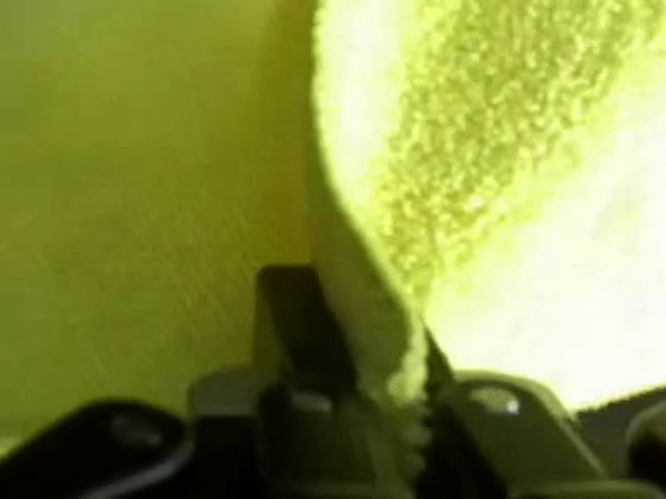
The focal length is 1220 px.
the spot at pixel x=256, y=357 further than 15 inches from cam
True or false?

false

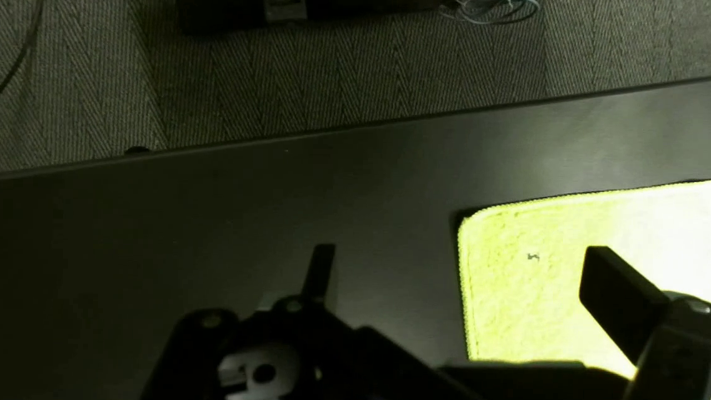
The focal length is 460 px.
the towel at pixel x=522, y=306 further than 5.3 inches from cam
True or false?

true

